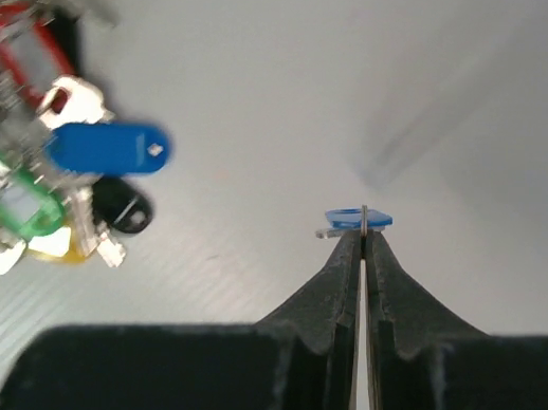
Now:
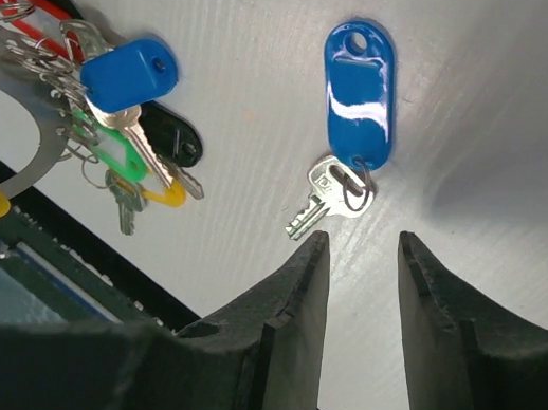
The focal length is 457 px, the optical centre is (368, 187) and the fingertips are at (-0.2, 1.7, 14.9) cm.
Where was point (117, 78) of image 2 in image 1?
[98, 147]
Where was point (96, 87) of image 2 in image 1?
[66, 146]
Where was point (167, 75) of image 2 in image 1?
[156, 161]
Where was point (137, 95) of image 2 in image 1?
[110, 165]
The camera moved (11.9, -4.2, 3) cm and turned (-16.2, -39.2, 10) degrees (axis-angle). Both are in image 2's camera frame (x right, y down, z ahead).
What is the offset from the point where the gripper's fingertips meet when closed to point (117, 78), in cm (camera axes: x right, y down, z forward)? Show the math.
In image 1: (98, 147)
Lens distortion: small
Corrected for the turn = (98, 147) rotated by (16.2, 39.2, -10) degrees = (420, 39)
Parallax in x = 420 - 117 = 303 px
Pixels from centre = 420 - 368 = 52 px
Depth = (focal length * move right - pixels from centre * move ahead) / parallax = (457 * 11.9 - 52 * 3) / 303 = (5438.3 - 156) / 303 = 5282.3 / 303 = 17.4 cm
Right of the camera = (x - centre x) * depth / focal length = (117 - 368) * 17.4 / 457 = -9.6 cm
Down from the camera = (y - centre y) * depth / focal length = (78 - 187) * 17.4 / 457 = -4.2 cm
Offset = (right, down, depth) - fingertips = (-9.6, -4.2, 17.4) - (-0.2, 1.7, 14.9) = (-9.4, -5.9, 2.5) cm
Would the fingertips close on that exact spot? no
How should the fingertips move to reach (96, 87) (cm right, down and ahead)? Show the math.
In image 1: (66, 146)
Lens distortion: small
Corrected for the turn = (66, 146) rotated by (16.2, 39.2, -10) degrees = (396, 46)
Parallax in x = 396 - 96 = 300 px
Pixels from centre = 396 - 368 = 28 px
Depth = (focal length * move right - pixels from centre * move ahead) / parallax = (457 * 11.9 - 28 * 3) / 300 = (5438.3 - 84) / 300 = 5354.3 / 300 = 17.8 cm
Right of the camera: about -10.7 cm
Down from the camera: about -4.0 cm
Offset = (right, down, depth) - fingertips = (-10.7, -4.0, 17.8) - (-0.2, 1.7, 14.9) = (-10.5, -5.7, 2.9) cm
Would the fingertips close on that exact spot? no
